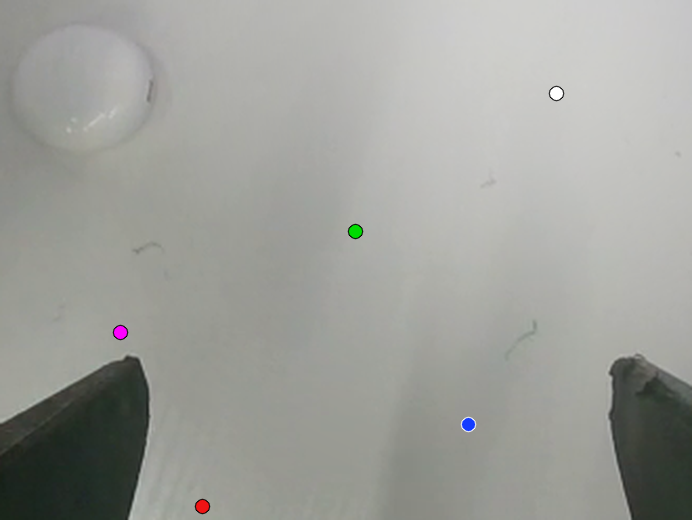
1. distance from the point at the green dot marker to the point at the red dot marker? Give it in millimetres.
107
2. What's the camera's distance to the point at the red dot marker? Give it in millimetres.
269
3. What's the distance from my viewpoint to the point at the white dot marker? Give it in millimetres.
308
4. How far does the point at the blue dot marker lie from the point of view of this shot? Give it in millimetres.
273
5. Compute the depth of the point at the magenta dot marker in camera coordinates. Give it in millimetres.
288
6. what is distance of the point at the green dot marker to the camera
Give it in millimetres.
295
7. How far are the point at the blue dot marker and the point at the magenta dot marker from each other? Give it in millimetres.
124
